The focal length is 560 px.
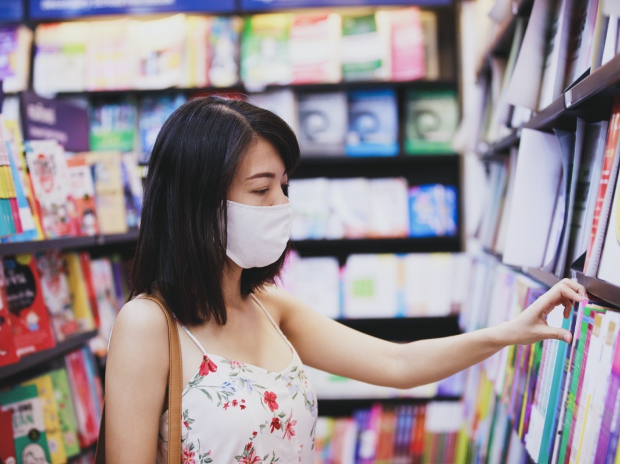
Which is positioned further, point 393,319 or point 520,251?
point 393,319

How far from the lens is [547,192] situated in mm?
1478

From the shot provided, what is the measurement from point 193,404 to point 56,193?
1139mm

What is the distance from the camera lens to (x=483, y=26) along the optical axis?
2.62 metres

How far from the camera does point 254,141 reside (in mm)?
1263

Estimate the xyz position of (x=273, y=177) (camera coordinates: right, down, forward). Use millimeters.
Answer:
(-85, -126, 1300)

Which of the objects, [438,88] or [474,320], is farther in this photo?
[438,88]

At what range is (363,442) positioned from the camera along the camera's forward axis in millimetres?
3159

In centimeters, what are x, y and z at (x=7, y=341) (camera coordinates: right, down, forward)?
(-87, 32, 160)

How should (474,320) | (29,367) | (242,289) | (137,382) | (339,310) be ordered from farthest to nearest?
(339,310) → (474,320) → (29,367) → (242,289) → (137,382)

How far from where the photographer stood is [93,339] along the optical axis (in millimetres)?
2352

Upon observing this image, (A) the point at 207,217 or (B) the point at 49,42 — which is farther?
(B) the point at 49,42

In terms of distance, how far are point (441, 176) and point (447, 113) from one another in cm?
39

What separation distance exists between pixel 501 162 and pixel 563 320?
1.18m

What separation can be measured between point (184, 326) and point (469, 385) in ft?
5.56

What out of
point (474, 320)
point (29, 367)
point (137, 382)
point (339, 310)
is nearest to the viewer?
point (137, 382)

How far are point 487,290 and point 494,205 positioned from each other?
32cm

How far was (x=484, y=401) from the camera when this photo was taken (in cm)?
216

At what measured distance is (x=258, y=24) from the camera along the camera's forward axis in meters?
3.30

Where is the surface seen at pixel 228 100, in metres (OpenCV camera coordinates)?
(-0.19, -0.31, 1.33)

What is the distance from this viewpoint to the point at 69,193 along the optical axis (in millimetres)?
2092

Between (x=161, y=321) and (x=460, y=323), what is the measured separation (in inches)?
71.4

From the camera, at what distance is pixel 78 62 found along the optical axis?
331cm
